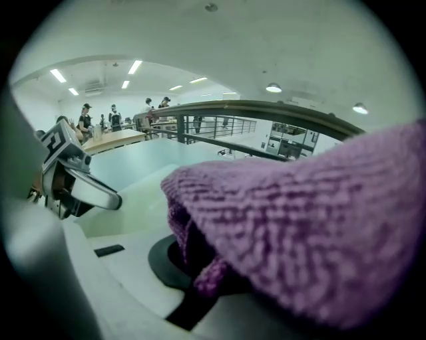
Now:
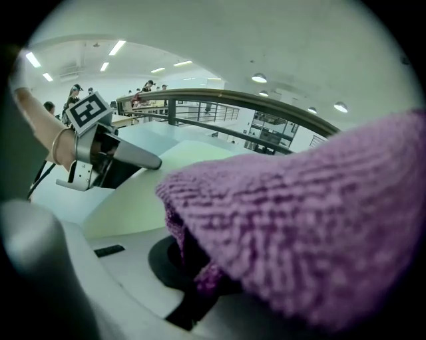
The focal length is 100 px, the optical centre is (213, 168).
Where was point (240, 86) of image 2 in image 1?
[255, 98]
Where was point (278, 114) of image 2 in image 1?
[294, 122]
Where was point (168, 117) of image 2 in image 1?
[177, 133]
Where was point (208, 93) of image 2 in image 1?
[212, 106]
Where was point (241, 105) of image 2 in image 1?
[249, 116]
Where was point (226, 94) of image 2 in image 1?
[231, 105]
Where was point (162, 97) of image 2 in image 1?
[171, 113]
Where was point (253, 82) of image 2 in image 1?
[268, 93]
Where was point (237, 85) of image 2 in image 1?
[252, 97]
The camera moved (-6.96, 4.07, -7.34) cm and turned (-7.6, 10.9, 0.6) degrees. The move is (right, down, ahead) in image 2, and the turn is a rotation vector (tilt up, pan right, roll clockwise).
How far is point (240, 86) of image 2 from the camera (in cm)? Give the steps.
In image 1: (255, 98)
Lens distortion: too large to triangulate
Depth by eye: about 436.6 cm
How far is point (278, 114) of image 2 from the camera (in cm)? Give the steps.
In image 1: (294, 122)
Lens distortion: too large to triangulate
Depth by eye: about 42.2 cm
